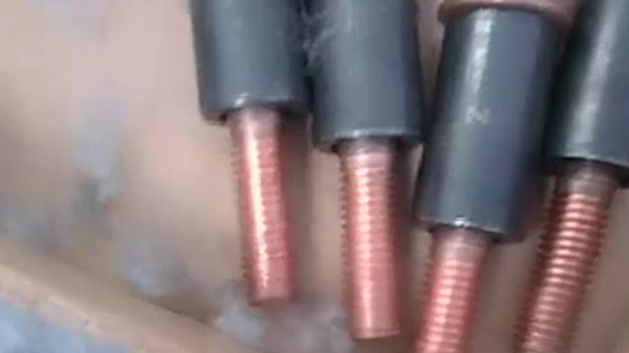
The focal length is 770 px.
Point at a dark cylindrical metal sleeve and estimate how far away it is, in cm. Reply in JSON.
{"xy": [482, 161], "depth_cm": 12.0}
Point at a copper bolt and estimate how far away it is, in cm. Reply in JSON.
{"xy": [460, 251], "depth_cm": 12.5}
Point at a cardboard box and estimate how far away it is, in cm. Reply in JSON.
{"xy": [21, 64], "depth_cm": 14.0}
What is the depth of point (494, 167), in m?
0.120
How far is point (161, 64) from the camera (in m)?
0.140
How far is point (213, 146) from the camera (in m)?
0.139
